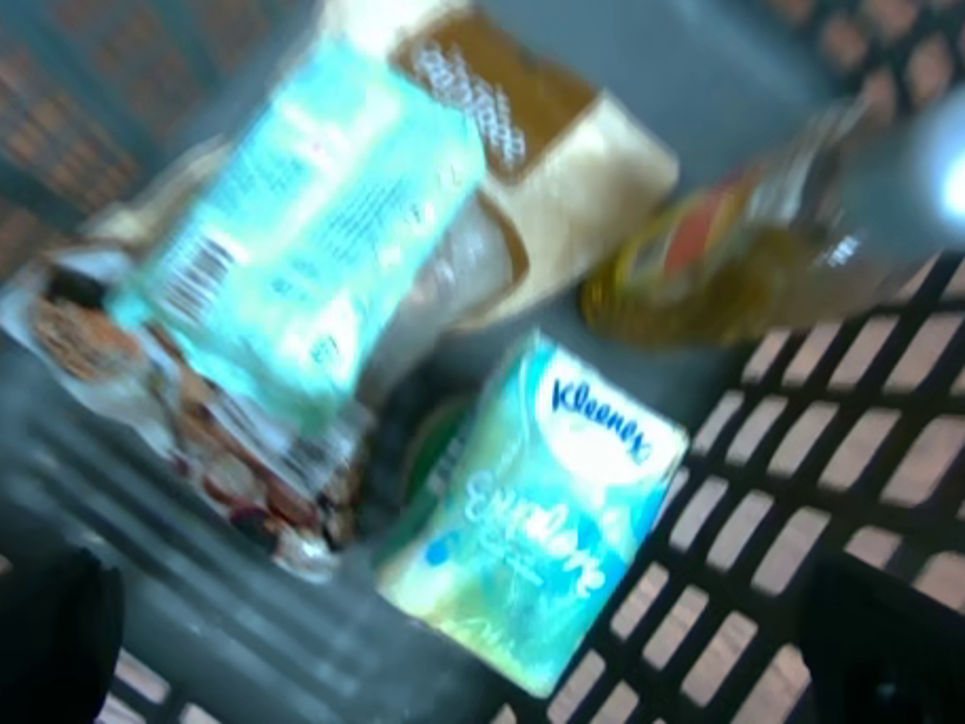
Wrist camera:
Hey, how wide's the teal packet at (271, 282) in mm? Approx. 71 millimetres.
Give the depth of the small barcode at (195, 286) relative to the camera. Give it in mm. Approx. 211 millimetres.
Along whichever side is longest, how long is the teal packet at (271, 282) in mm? Approx. 124 millimetres.
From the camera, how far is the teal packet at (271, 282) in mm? Approx. 215 millimetres.
